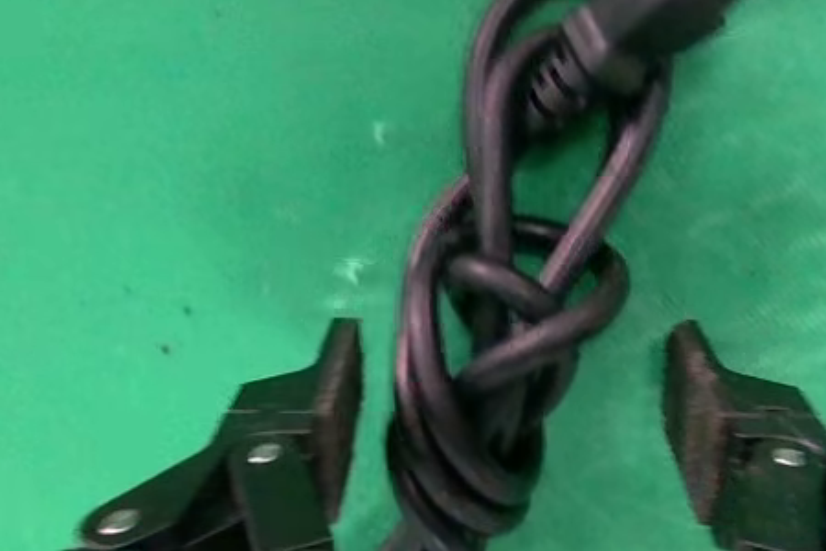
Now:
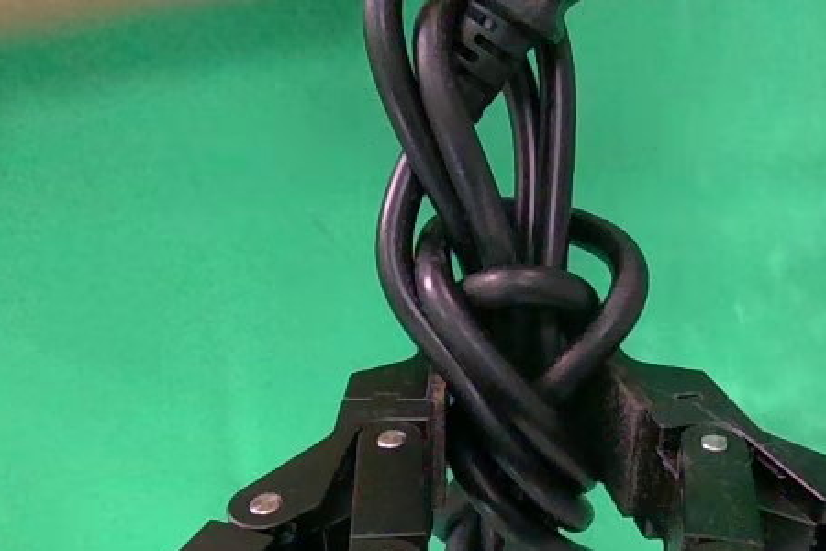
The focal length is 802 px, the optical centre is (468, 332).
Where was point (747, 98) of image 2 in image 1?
out of view
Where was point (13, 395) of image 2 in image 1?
out of view
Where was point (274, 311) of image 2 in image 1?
out of view
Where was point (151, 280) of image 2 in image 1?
out of view
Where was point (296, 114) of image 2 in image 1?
out of view
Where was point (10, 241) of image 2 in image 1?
out of view
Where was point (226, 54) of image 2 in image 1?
out of view
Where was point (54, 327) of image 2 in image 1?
out of view
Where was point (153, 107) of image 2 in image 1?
out of view
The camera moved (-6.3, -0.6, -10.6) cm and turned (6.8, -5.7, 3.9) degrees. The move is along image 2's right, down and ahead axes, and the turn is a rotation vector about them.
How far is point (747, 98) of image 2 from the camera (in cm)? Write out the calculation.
Same point in image 1: out of view, so can't triangulate
Depth: about 26.3 cm
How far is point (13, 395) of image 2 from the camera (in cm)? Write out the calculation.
Same point in image 1: out of view, so can't triangulate
Depth: about 32.6 cm
